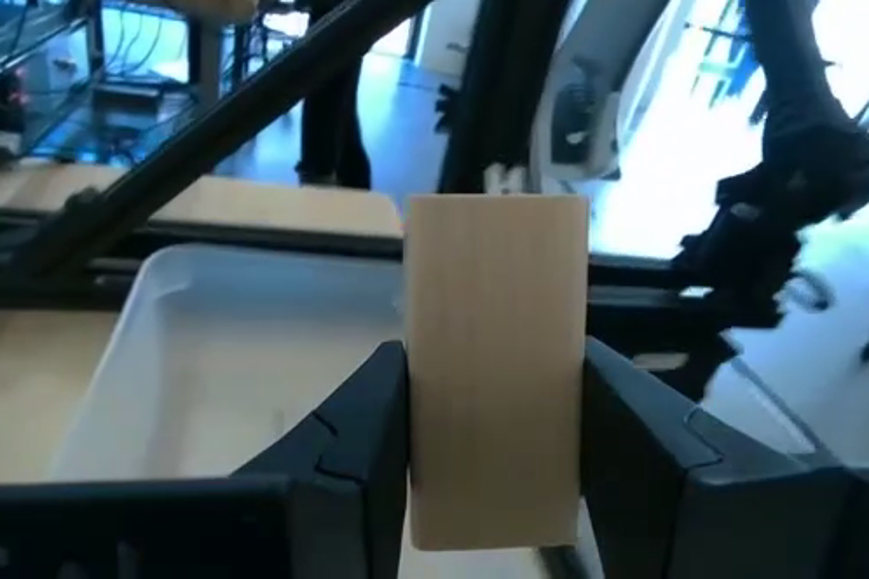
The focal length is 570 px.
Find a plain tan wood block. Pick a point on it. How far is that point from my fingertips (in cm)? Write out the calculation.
Where the fingertips would meet: pixel (482, 369), depth ≈ 11.0 cm
Plain tan wood block: pixel (496, 248), depth ≈ 9.0 cm
Forward = object depth - fingertip depth = 9.0 - 11.0 = -2.0 cm
Right of the fingertips ≈ 0.0 cm
Down from the fingertips ≈ -2.3 cm
Straight-line distance = sqrt(forward^2 + right^2 + down^2) = sqrt((-2.0)^2 + 0.0^2 + (-2.3)^2) = 3.0 cm
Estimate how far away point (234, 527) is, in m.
0.036
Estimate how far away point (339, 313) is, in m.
0.274
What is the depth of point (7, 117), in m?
1.719
